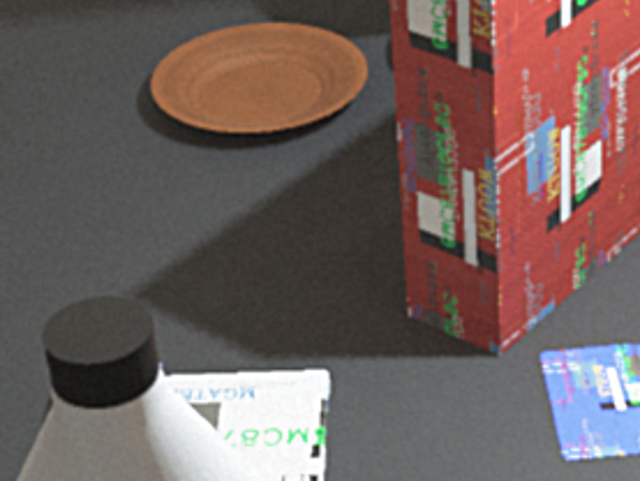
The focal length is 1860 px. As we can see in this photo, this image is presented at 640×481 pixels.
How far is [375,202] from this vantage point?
1.113 meters

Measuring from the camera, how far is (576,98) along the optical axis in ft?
3.135

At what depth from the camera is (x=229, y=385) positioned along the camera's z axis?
96.7 centimetres

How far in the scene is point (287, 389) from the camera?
37.79 inches

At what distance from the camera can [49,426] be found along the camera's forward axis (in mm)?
525

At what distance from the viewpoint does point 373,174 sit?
1.139 metres

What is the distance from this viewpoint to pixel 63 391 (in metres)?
0.510

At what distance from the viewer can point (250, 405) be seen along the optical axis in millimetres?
952
